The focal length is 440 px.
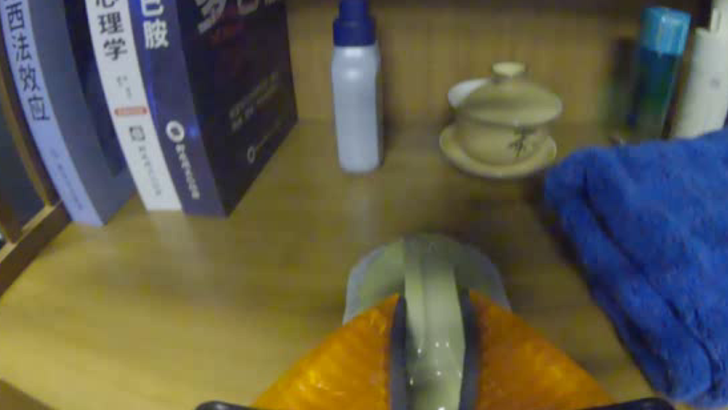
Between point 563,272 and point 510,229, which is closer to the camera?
point 563,272

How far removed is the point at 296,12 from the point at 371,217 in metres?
0.217

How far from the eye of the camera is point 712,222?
0.145 m

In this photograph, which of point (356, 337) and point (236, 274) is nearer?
point (356, 337)

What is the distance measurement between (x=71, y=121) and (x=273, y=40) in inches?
7.03

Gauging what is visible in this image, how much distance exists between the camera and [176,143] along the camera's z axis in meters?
0.246

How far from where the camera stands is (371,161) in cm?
30.6

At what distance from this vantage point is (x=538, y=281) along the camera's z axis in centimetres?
20.9

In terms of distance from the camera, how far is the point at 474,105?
279 millimetres

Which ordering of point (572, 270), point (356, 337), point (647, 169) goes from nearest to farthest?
point (356, 337) < point (647, 169) < point (572, 270)

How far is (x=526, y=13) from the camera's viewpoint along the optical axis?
315 mm

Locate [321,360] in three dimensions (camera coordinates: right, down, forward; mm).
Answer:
(-13, 49, 112)

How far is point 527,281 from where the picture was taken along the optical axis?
21.1cm

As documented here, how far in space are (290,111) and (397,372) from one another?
31.4 cm

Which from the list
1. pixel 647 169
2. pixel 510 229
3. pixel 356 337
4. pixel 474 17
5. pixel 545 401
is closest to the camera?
pixel 545 401

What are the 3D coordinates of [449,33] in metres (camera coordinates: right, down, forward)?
(0.069, -0.165, 0.336)

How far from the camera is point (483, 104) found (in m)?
0.275

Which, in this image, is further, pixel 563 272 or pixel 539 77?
pixel 539 77

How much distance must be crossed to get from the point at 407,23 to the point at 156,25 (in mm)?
214

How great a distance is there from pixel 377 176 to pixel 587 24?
0.240m

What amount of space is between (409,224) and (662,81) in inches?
9.14

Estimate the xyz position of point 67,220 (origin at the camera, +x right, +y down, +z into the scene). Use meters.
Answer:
(-0.217, 0.023, 0.262)

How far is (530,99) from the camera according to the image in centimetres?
26.3
